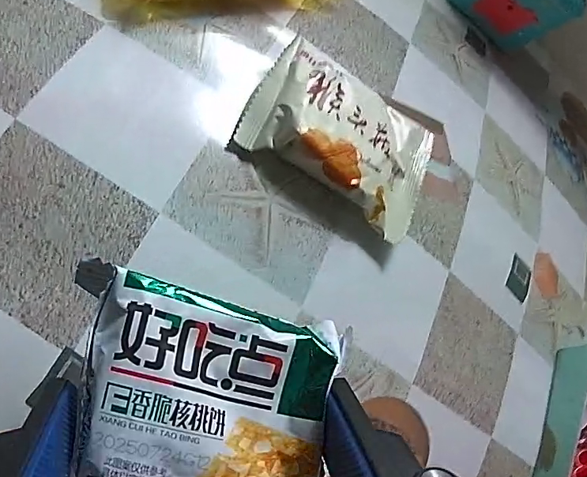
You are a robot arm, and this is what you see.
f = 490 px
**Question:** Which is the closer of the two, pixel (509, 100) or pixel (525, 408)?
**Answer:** Pixel (525, 408).

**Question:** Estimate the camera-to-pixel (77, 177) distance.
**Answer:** 16.2cm.

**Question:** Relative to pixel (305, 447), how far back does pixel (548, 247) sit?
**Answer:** 18.4cm.

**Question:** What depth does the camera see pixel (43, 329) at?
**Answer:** 14.3cm.

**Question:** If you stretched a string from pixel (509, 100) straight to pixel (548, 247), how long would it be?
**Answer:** 10.6cm.

